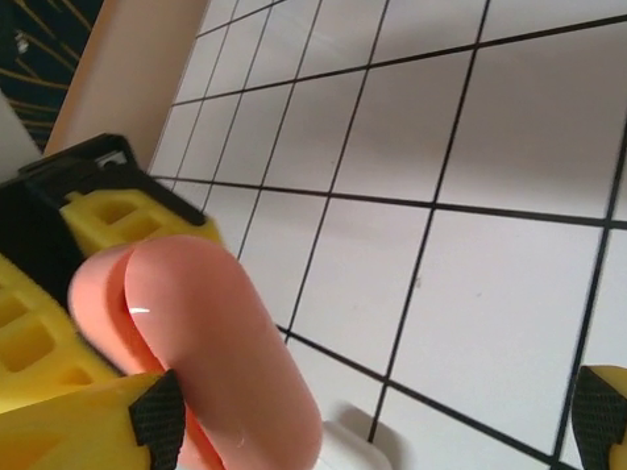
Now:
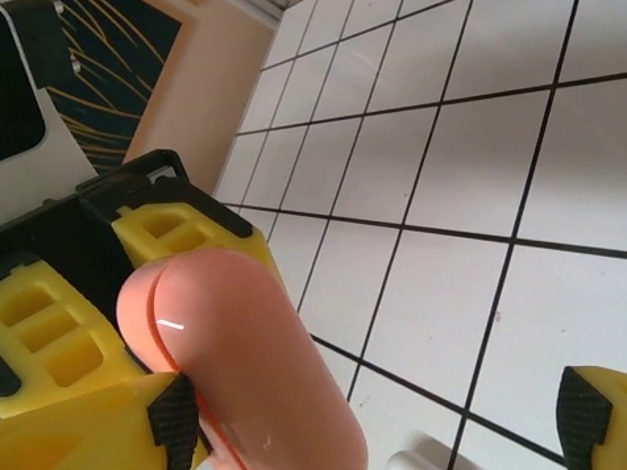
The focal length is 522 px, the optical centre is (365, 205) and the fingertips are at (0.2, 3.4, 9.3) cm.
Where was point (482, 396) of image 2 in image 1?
[402, 363]
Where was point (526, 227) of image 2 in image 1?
[446, 191]
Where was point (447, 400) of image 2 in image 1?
[369, 369]
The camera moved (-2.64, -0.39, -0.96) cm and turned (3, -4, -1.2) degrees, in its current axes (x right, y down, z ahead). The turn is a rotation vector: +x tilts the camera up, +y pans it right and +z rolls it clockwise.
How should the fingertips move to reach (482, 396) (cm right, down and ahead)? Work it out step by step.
Match in image 1: (402, 363)
Lens distortion: small
Corrected for the turn = (402, 363) rotated by (-3, 4, 1.2) degrees = (436, 396)
Disparity in x = 436 - 482 = -46 px
Pixels from centre = 436 - 365 = 71 px
Depth = (focal length * move right - pixels from centre * move ahead) / disparity = (522 * (-2.64) - 71 * (-0.96)) / (-46) = (-1378.08 - (-68.16)) / (-46) = -1309.92 / (-46) = 28.5 cm
Right of the camera = (x - centre x) * depth / focal length = (482 - 365) * 28.5 / 522 = 6.4 cm
Down from the camera = (y - centre y) * depth / focal length = (396 - 205) * 28.5 / 522 = 10.4 cm
From the fingertips = (right, down, depth) - fingertips = (6.4, 10.4, 28.5) - (0.2, 3.4, 9.3) = (6.2, 7.0, 19.2) cm
Between the fingers? no
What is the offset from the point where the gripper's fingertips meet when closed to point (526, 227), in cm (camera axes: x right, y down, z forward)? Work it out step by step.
Match in image 1: (446, 191)
Lens distortion: small
Corrected for the turn = (446, 191) rotated by (-3, 4, 1.2) degrees = (484, 220)
Disparity in x = 484 - 526 = -42 px
Pixels from centre = 484 - 365 = 119 px
Depth = (focal length * move right - pixels from centre * move ahead) / disparity = (522 * (-2.64) - 119 * (-0.96)) / (-42) = (-1378.08 - (-114.24)) / (-42) = -1263.84 / (-42) = 30.1 cm
Right of the camera = (x - centre x) * depth / focal length = (526 - 365) * 30.1 / 522 = 9.3 cm
Down from the camera = (y - centre y) * depth / focal length = (227 - 205) * 30.1 / 522 = 1.3 cm
From the fingertips = (right, down, depth) - fingertips = (9.3, 1.3, 30.1) - (0.2, 3.4, 9.3) = (9.1, -2.1, 20.8) cm
Between the fingers? no
